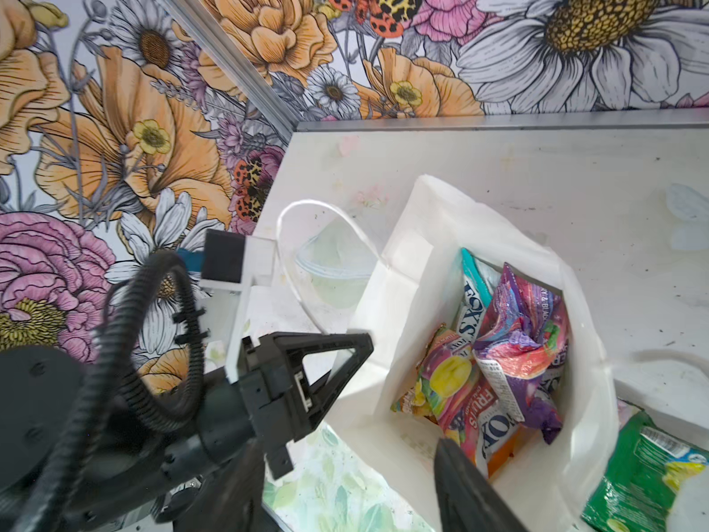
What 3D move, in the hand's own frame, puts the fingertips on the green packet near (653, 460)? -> Right 31.2 centimeters, down 19.8 centimeters and forward 13.1 centimeters
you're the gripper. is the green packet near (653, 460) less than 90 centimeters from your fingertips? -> Yes
